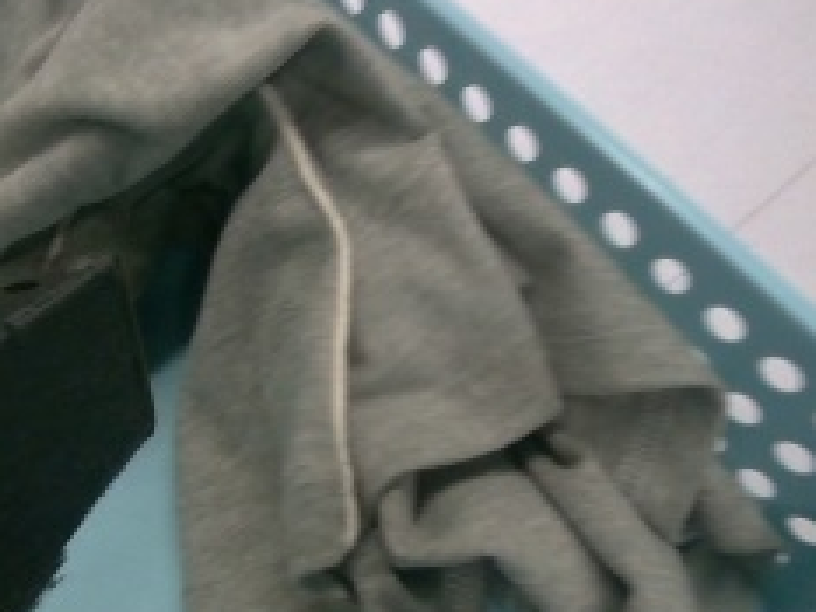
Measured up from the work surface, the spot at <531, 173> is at 6.1 centimeters.
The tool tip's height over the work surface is 10.1 centimeters.
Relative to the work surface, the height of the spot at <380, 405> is 3.9 centimeters.
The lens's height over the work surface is 19.3 centimeters.
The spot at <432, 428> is 4.1 centimeters above the work surface.
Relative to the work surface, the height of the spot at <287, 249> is 4.9 centimeters.
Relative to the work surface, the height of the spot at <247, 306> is 3.4 centimeters.
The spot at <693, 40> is 0.0 centimeters above the work surface.
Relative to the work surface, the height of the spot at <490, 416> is 3.9 centimeters.
